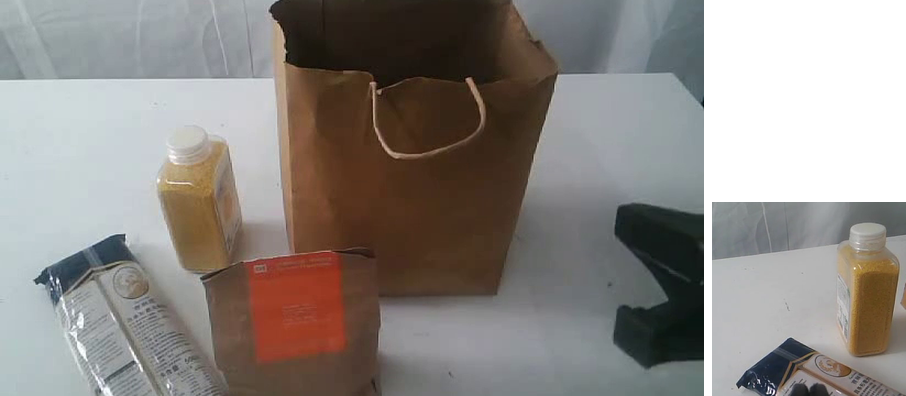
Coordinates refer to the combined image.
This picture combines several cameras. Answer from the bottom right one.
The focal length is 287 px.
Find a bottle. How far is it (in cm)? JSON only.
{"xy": [868, 294], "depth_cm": 32.0}
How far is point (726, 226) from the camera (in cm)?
73.2
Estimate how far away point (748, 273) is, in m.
0.62
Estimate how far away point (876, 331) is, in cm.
35.5
